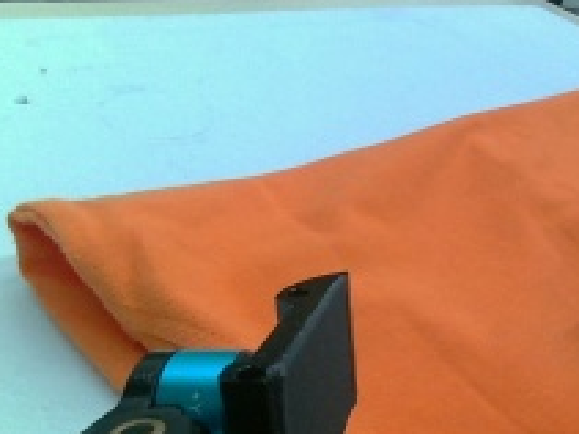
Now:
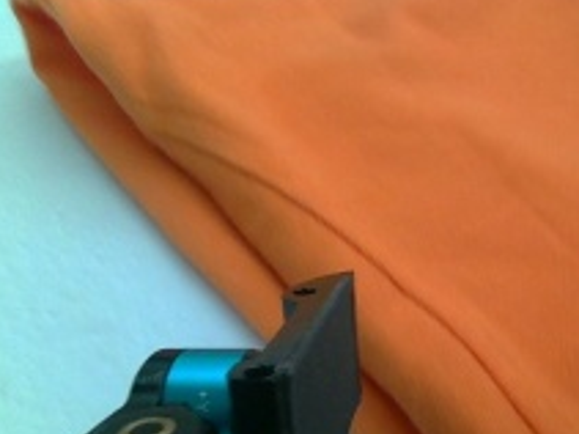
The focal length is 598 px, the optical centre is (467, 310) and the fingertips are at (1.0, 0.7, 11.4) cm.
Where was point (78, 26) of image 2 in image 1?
[74, 245]
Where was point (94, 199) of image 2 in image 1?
[78, 392]
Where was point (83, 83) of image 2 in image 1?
[72, 289]
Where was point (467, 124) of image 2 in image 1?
[412, 306]
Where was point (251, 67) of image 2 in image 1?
[220, 265]
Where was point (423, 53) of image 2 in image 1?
[371, 241]
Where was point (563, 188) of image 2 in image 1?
[495, 359]
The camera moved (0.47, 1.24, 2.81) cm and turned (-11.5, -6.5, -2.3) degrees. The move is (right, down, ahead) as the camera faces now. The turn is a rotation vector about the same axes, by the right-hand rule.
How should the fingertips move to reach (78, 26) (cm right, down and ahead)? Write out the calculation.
In image 1: (74, 245)
Lens distortion: small
Without the rotation = (74, 245) rotated by (11.5, 6.5, 2.3) degrees = (155, 113)
Parallax in y = 113 - 26 = 87 px
Pixels from centre = 113 - 310 = -197 px
Depth = (focal length × move down - pixels from centre × move ahead) / parallax = (598 × 1.24 - (-197) × 2.81) / 87 = (741.52 - (-553.57)) / 87 = 1295.09 / 87 = 14.9 cm
Right of the camera ≈ -9.8 cm
Down from the camera ≈ -7.2 cm
From the fingertips = (right, down, depth) - fingertips = (-9.8, -7.2, 14.9) - (1.0, 0.7, 11.4) = (-10.8, -7.9, 3.5) cm
Would closing now pinch that exact spot? no
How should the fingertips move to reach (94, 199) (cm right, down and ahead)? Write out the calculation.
In image 1: (78, 392)
Lens distortion: small
Without the rotation = (78, 392) rotated by (11.5, 6.5, 2.3) degrees = (169, 257)
Parallax in x = 169 - 94 = 75 px
Pixels from centre = 169 - 467 = -298 px
Depth = (focal length × move right - pixels from centre × move ahead) / parallax = (598 × 0.47 - (-298) × 2.81) / 75 = (281.06 - (-837.38)) / 75 = 1118.44 / 75 = 14.9 cm
Right of the camera = (x - centre x) × depth / focal length = (94 - 467) × 14.9 / 598 = -9.3 cm
Down from the camera = (y - centre y) × depth / focal length = (199 - 310) × 14.9 / 598 = -2.8 cm
From the fingertips = (right, down, depth) - fingertips = (-9.3, -2.8, 14.9) - (1.0, 0.7, 11.4) = (-10.3, -3.5, 3.5) cm
Would closing now pinch that exact spot? no
